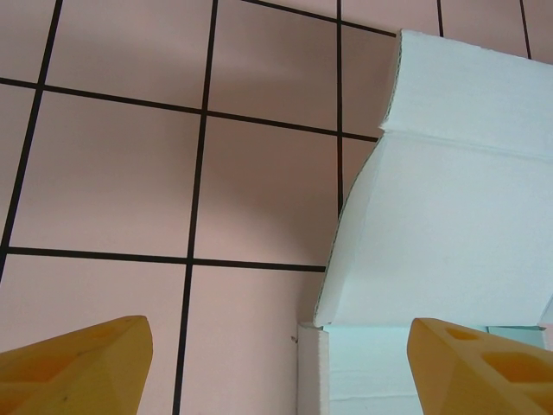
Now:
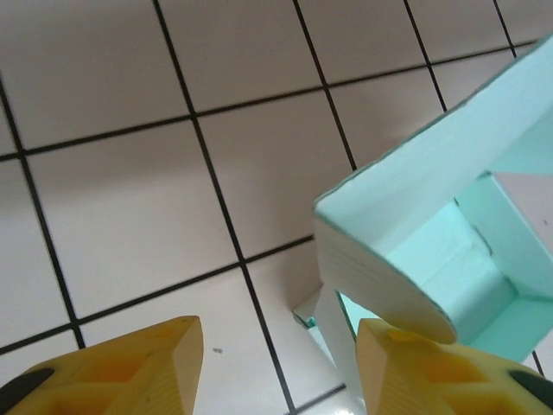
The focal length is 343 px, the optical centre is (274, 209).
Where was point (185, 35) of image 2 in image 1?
[352, 72]
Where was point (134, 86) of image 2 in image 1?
[302, 95]
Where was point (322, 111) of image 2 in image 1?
hidden
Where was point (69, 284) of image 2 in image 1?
[198, 227]
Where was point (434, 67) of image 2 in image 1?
hidden
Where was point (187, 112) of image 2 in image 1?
[336, 130]
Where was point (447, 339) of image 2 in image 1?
on the gripper
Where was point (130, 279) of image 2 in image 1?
[246, 244]
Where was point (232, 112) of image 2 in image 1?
[371, 143]
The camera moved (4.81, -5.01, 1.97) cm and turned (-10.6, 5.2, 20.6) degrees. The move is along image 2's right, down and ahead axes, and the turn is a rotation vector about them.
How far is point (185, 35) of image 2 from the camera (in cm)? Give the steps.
In image 1: (352, 72)
Lens distortion: small
With the camera's turn undone = (352, 72) rotated by (10.6, -5.2, -20.6) degrees = (257, -21)
Parallax in x = 257 − 185 = 72 px
Pixels from centre = 257 − 274 = -17 px
Depth = (focal length × move right − pixels from centre × move ahead) / parallax = (343 × 4.81 − (-17) × 1.97) / 72 = (1649.83 − (-33.49)) / 72 = 1683.32 / 72 = 23.4 cm
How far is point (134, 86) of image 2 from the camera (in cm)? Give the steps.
In image 1: (302, 95)
Lens distortion: small
With the camera's turn undone = (302, 95) rotated by (10.6, -5.2, -20.6) degrees = (215, 23)
Parallax in x = 215 − 134 = 81 px
Pixels from centre = 215 − 274 = -59 px
Depth = (focal length × move right − pixels from centre × move ahead) / parallax = (343 × 4.81 − (-59) × 1.97) / 81 = (1649.83 − (-116.23)) / 81 = 1766.06 / 81 = 21.8 cm
